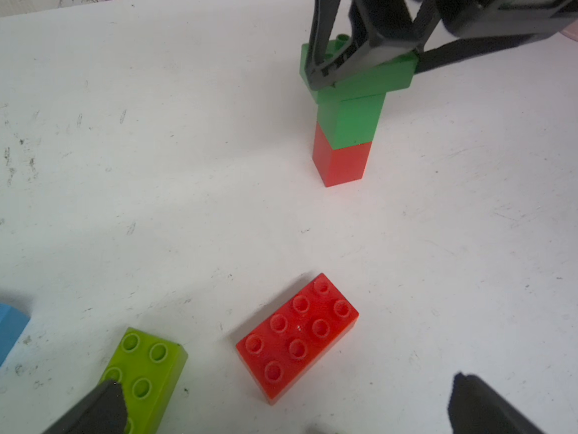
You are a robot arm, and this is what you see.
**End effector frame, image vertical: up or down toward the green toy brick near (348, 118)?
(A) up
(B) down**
A

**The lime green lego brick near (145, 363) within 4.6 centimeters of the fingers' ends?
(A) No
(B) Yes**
A

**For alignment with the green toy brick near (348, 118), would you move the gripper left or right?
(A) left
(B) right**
B

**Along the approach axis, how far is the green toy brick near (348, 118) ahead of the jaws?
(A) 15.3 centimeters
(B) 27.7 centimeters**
A

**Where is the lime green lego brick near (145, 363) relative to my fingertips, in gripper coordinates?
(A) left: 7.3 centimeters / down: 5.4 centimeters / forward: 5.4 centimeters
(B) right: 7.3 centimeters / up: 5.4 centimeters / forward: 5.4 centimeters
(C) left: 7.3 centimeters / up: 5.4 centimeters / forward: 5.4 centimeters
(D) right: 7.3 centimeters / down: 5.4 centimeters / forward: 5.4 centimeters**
A

